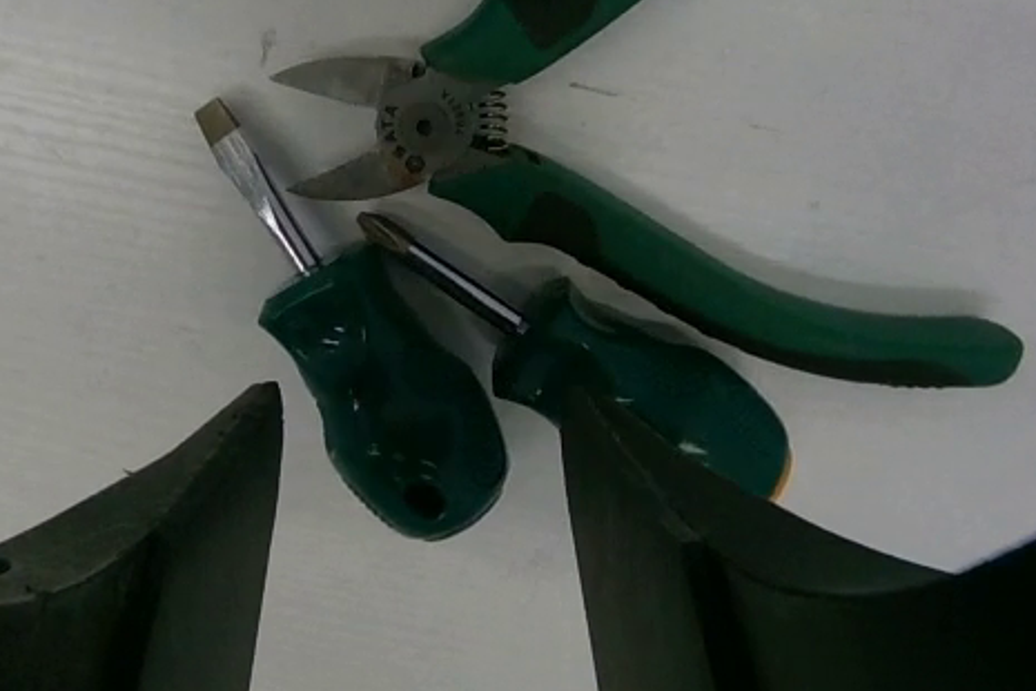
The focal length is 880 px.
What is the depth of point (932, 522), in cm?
20.4
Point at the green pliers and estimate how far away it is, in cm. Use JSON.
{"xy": [435, 101], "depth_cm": 15.7}
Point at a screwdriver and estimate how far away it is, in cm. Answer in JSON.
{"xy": [560, 346], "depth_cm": 16.5}
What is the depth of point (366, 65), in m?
0.158
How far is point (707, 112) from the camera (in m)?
0.169
